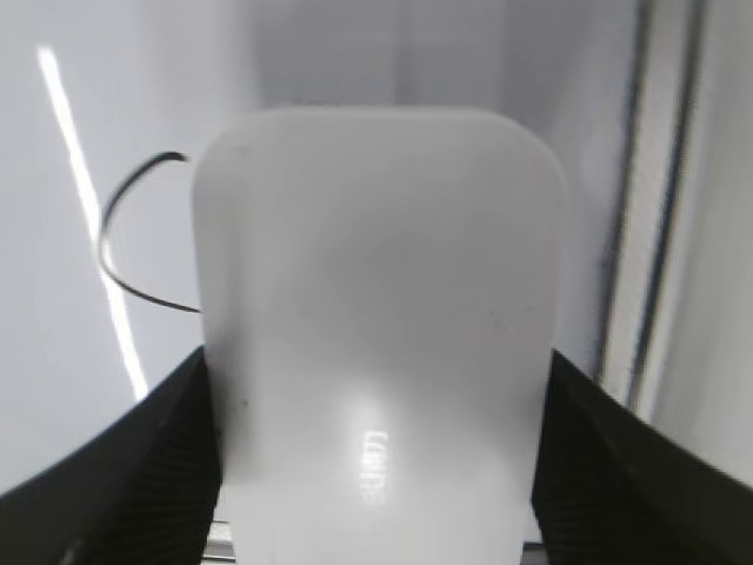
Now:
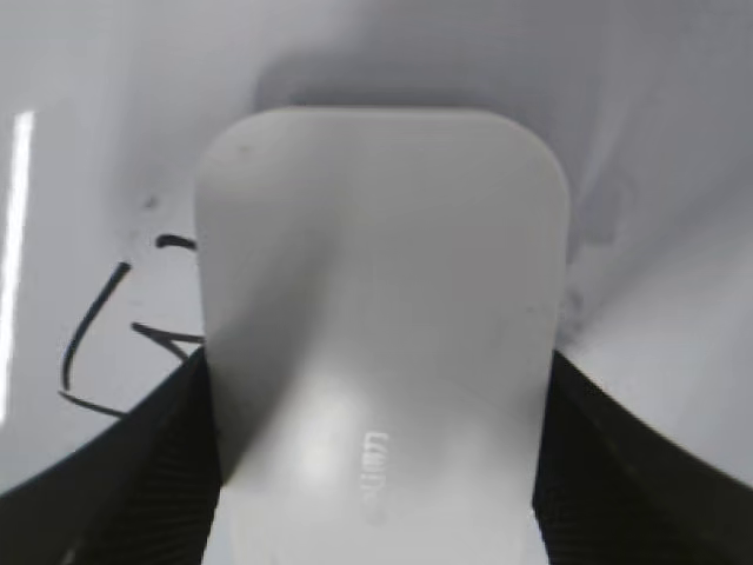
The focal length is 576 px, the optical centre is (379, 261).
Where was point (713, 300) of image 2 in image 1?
out of view
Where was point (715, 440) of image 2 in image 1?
[115, 21]
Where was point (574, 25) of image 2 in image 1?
out of view
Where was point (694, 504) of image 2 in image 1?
on the gripper
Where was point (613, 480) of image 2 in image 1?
on the gripper
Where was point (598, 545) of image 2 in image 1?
on the gripper
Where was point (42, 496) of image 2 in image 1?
on the gripper
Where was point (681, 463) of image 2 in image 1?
on the gripper
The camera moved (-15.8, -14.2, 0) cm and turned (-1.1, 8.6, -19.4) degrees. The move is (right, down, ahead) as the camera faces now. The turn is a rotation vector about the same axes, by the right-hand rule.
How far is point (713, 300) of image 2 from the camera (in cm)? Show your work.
Match in image 1: out of view, so can't triangulate
Depth by eye ≈ 13.6 cm
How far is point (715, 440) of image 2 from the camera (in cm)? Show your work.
Match in image 1: (115, 21)
Lens distortion: small
With the camera's turn undone = (115, 21) rotated by (1.1, -8.6, 19.4) degrees = (109, -106)
Parallax in x = 109 - 715 = -606 px
Pixels from centre = 109 - 379 = -270 px
Depth = (focal length · move right - pixels from centre · move ahead) / parallax = (576 · (-15.8) - (-270) · 0) / (-606) = (-9100.8 - 0) / (-606) = -9100.8 / (-606) = 15.0 cm
